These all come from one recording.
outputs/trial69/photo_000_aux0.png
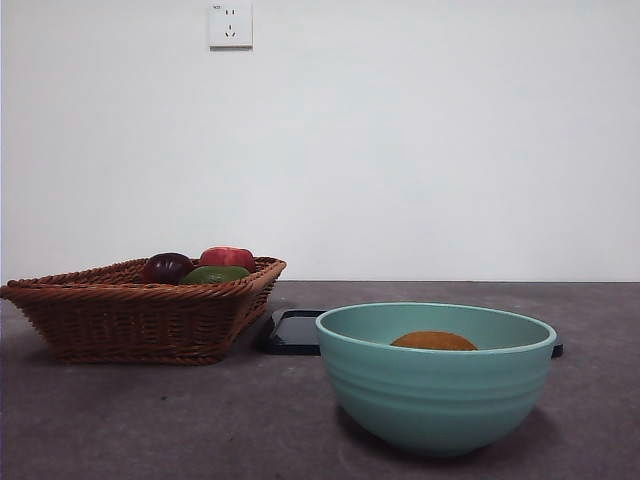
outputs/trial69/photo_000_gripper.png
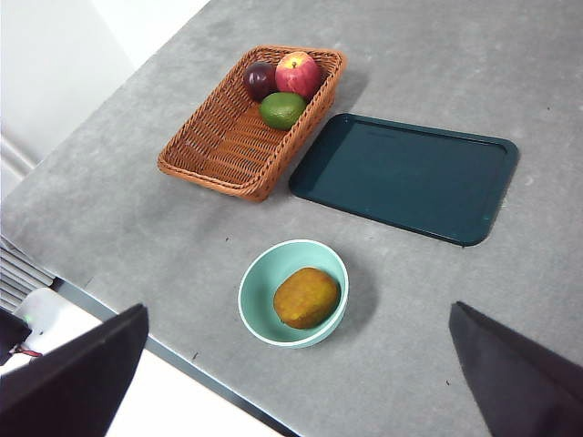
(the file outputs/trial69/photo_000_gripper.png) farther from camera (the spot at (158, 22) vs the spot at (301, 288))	spot at (158, 22)
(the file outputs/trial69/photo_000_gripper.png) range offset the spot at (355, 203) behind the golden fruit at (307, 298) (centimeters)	10.3
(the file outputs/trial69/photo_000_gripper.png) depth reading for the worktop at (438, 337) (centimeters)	41.6
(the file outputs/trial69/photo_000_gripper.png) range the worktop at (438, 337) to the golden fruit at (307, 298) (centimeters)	13.7
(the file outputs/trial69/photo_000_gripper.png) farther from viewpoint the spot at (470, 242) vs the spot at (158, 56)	spot at (158, 56)
